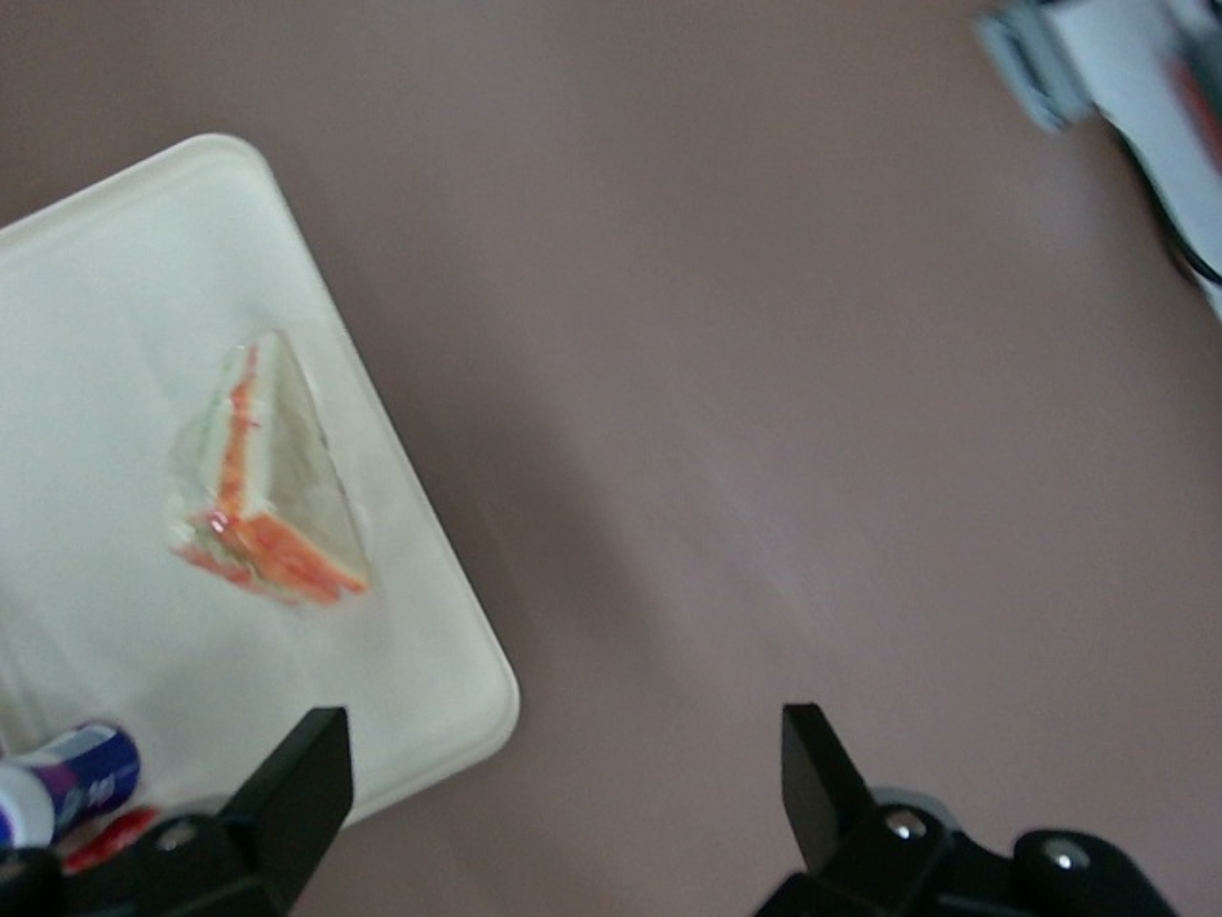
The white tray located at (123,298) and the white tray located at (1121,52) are 58.7 cm apart.
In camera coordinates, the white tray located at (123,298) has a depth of 41.6 cm.
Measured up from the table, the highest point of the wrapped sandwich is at 10.5 cm.
